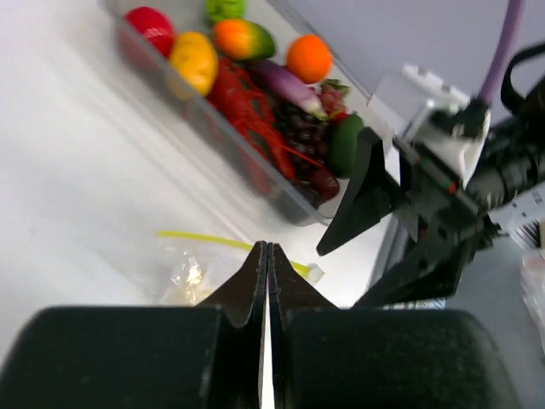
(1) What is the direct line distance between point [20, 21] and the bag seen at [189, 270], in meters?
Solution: 0.373 meters
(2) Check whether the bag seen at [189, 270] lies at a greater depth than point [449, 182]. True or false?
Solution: True
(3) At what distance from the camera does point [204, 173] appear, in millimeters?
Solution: 459 millimeters
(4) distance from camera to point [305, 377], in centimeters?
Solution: 3.3 centimeters
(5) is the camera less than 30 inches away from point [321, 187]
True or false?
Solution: True
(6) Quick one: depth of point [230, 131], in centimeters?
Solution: 40.0 centimeters
